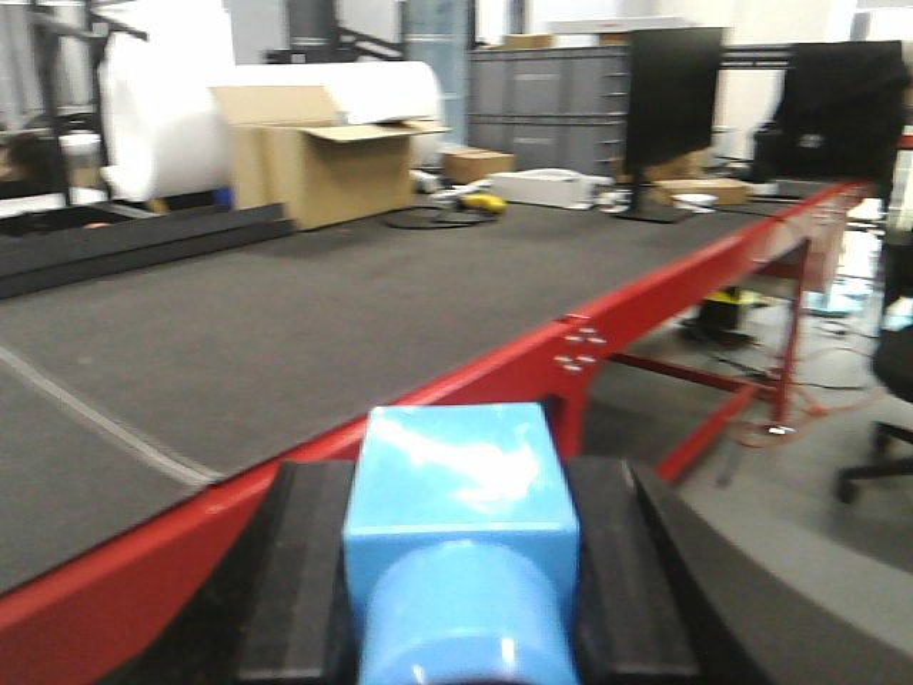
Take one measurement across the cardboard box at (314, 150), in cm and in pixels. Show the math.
True size ≈ 34.3 cm
Opposite edges: (292, 219), (332, 98)
Size in the image = √((332 - 292)² + (219 - 98)²) = 127 px
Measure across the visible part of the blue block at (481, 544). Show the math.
True size ≈ 3.1 cm
Opposite edges: (344, 544), (578, 544)
Size in the image = 578 - 344 = 234 px
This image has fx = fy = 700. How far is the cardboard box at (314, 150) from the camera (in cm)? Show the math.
Depth = focal length · true size / size in the image = 700 · 34.3 / 127 = 189.1 cm
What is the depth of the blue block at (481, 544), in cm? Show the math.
Depth = focal length · true size / size in the image = 700 · 3.1 / 234 = 9.3 cm
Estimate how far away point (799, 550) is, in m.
1.699
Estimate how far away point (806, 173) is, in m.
2.244
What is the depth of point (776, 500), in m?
1.877
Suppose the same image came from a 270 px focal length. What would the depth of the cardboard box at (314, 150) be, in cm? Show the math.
Depth = focal length · true size / size in the image = 270 · 34.3 / 127 = 72.9 cm
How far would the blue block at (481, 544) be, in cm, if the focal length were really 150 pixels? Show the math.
Depth = focal length · true size / size in the image = 150 · 3.1 / 234 = 2.0 cm
